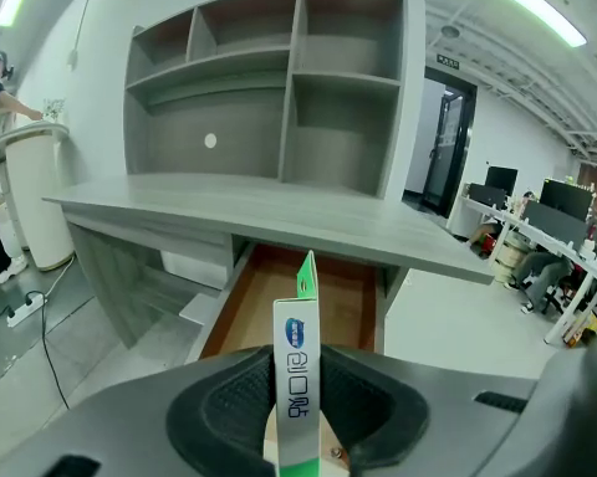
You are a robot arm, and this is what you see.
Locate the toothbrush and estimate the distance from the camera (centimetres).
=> toothbrush not visible
Any pack in view? Return a boolean.
=> true
